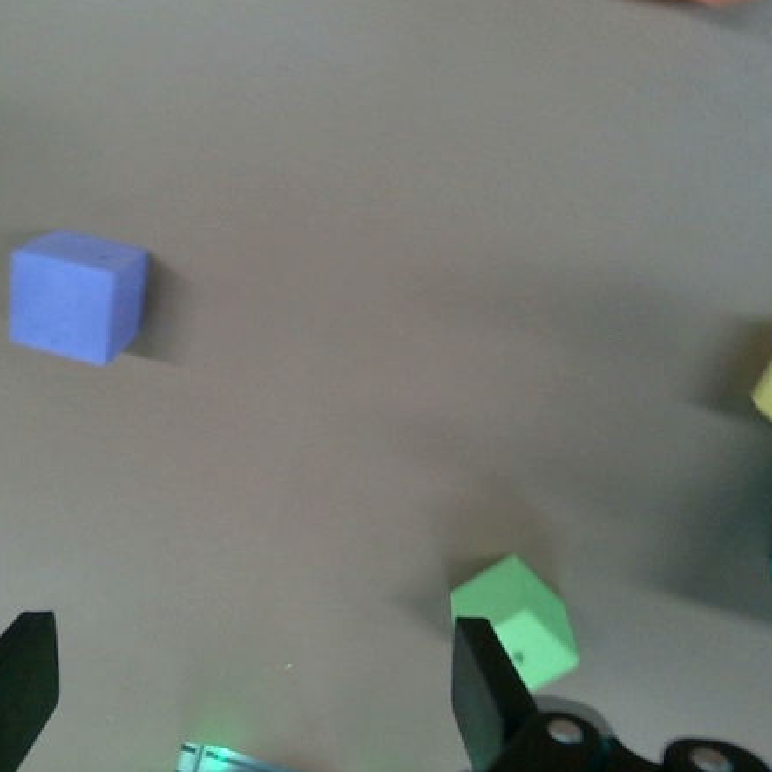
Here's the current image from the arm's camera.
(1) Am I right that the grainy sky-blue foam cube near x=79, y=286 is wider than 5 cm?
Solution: yep
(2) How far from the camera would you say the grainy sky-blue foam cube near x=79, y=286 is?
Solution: 39.5 cm
